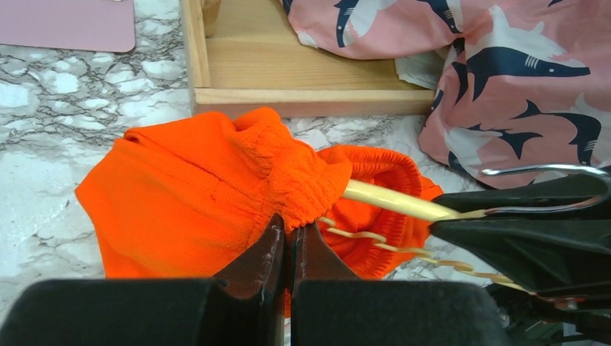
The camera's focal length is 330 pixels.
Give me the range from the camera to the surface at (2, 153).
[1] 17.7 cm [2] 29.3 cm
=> [2] 29.3 cm
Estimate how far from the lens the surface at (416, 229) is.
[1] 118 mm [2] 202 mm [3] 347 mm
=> [2] 202 mm
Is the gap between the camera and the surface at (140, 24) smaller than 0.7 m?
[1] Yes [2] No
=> [1] Yes
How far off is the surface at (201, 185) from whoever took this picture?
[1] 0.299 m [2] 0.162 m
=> [2] 0.162 m
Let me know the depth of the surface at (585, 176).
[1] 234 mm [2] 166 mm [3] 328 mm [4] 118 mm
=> [2] 166 mm
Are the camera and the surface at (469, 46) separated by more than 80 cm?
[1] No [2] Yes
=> [1] No
